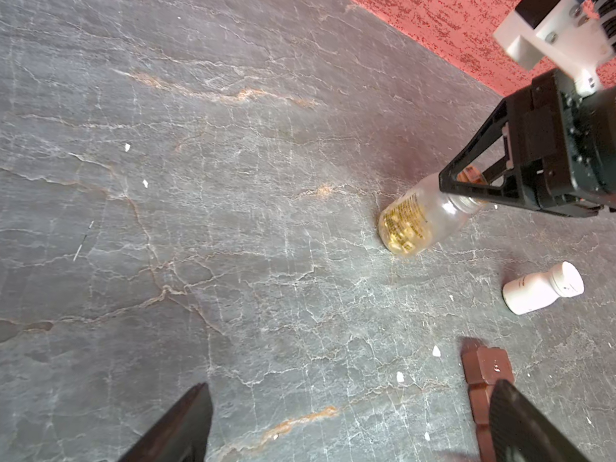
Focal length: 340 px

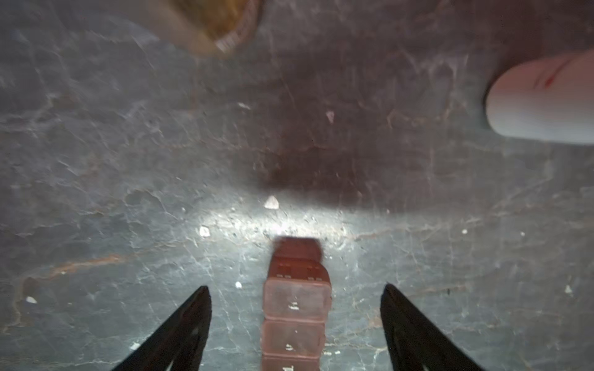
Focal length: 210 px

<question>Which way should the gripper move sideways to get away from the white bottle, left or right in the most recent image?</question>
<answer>Left.</answer>
